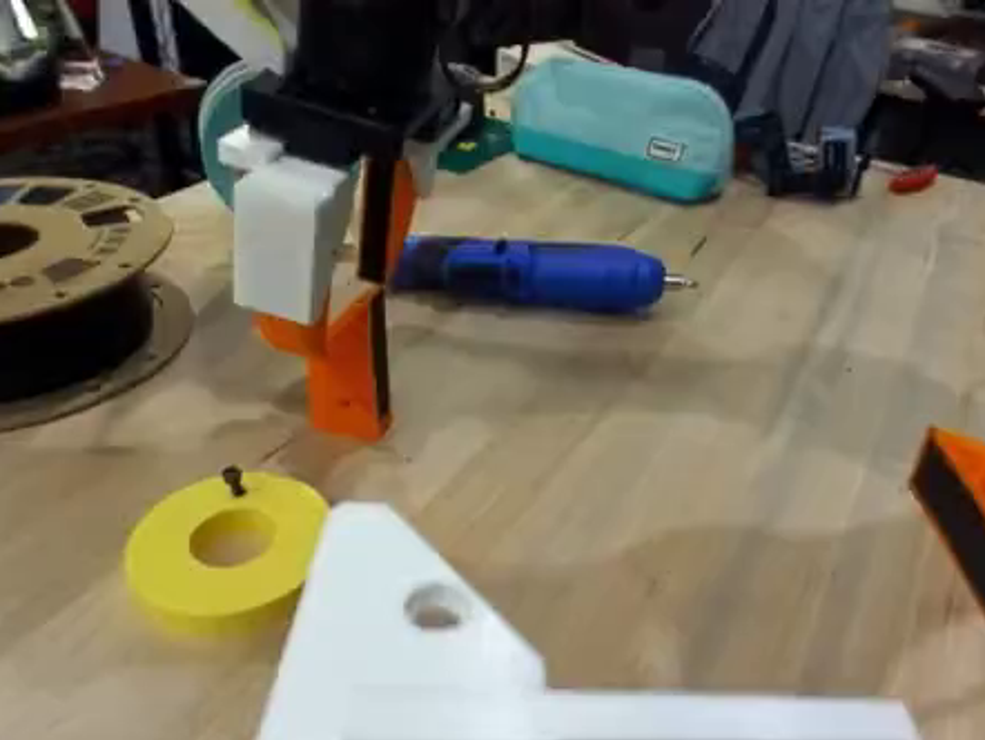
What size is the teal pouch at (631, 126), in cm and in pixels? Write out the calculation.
Actual span ≈ 22.4 cm
Endpoints: (516, 98), (732, 152)
Apparent span = √((732 − 516)² + (152 − 98)²) = 223 px
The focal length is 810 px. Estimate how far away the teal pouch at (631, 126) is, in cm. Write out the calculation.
Depth = focal length × actual span / apparent span = 810 × 22.4 / 223 = 81.4 cm
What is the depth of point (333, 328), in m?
0.41
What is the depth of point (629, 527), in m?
0.41
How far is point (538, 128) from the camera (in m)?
0.80
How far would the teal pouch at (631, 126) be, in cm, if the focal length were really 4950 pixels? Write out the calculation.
Depth = focal length × actual span / apparent span = 4950 × 22.4 / 223 = 497.2 cm
